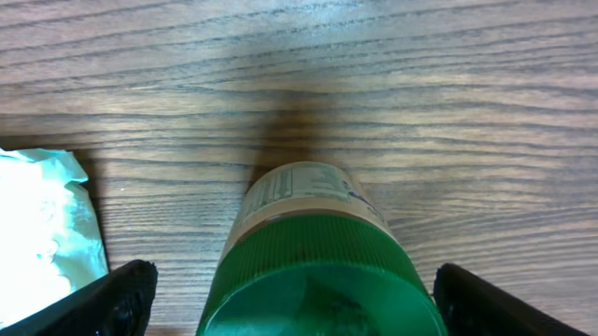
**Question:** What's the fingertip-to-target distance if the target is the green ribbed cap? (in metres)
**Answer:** 0.031 m.

